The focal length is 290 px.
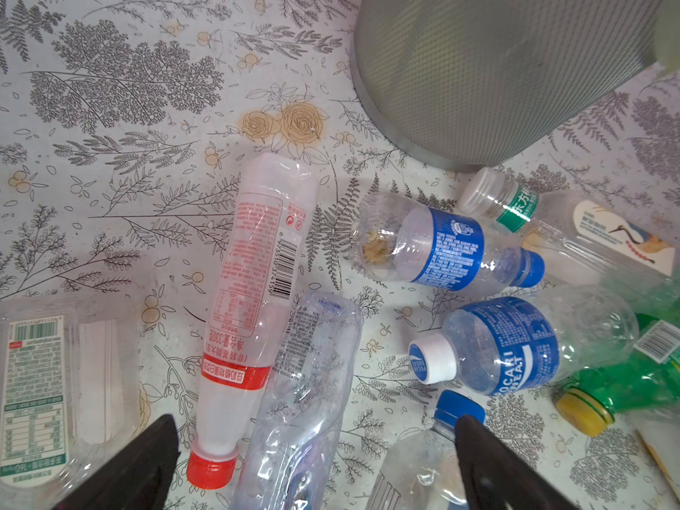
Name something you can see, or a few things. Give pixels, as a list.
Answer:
- flat clear plastic package (50, 388)

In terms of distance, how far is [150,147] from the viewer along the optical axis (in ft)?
0.771

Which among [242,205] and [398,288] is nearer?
[242,205]

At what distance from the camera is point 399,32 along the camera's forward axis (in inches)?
8.47

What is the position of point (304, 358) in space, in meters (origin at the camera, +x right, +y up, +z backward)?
(-0.024, -0.063, -0.182)

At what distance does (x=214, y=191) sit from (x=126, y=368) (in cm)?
14.3

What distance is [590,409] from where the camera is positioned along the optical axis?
23.8cm

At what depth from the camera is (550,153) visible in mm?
334

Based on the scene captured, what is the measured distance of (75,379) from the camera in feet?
0.464

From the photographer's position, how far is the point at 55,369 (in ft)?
0.451

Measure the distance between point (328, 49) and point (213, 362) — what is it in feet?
0.974

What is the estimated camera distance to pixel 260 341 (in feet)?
0.577

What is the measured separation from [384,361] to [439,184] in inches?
6.65

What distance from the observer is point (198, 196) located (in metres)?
0.235

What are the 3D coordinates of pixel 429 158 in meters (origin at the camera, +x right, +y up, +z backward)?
(0.084, 0.085, -0.285)

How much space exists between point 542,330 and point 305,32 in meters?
0.327

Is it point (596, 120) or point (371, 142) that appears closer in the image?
point (371, 142)

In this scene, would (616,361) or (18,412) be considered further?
(616,361)
